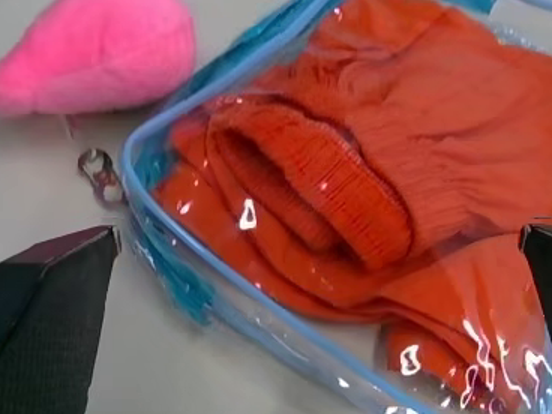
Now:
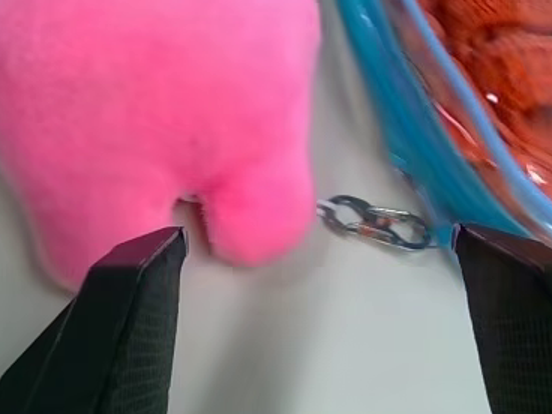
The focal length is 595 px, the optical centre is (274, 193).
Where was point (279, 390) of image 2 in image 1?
out of view
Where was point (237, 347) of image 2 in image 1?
out of view
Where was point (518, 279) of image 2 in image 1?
on the gripper
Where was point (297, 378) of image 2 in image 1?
out of view
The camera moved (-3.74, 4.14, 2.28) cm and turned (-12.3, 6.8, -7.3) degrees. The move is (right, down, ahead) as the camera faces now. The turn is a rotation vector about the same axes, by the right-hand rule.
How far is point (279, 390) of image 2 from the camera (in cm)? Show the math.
In image 1: out of view, so can't triangulate
Depth by eye: about 15.7 cm
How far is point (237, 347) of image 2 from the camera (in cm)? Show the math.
In image 1: out of view, so can't triangulate
Depth by eye: about 16.0 cm
